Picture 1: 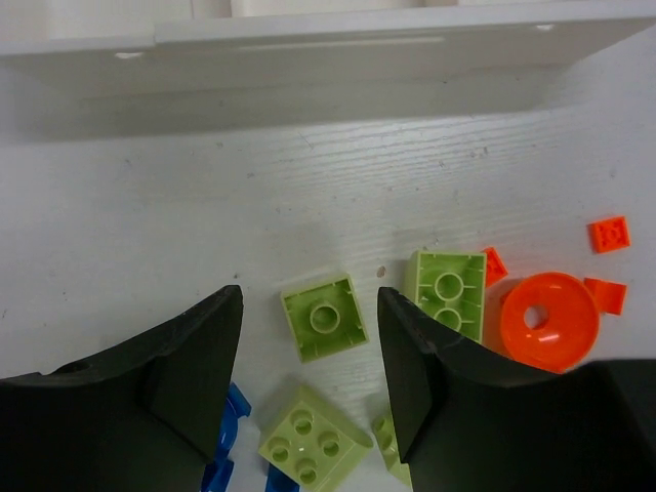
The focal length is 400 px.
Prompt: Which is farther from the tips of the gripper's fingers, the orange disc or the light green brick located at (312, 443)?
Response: orange disc

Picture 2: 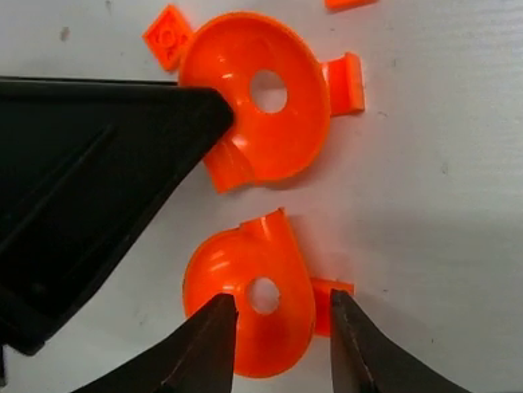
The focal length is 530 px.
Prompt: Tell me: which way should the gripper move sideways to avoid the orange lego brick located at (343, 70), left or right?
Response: left

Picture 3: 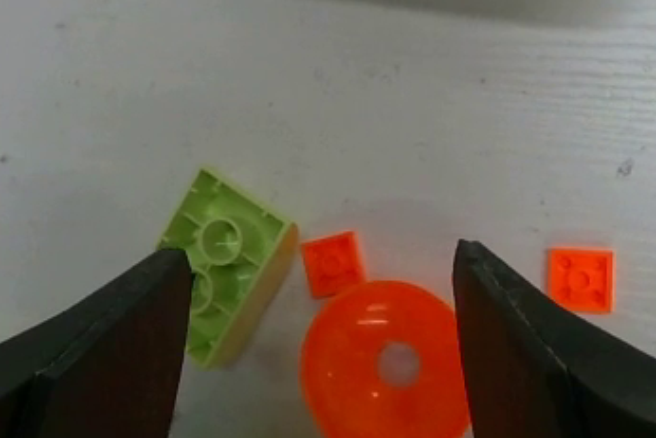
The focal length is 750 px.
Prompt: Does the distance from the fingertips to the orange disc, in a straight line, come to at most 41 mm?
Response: No.

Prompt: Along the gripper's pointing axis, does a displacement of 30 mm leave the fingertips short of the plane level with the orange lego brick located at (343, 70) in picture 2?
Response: Yes.

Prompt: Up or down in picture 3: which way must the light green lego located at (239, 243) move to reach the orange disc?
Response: down

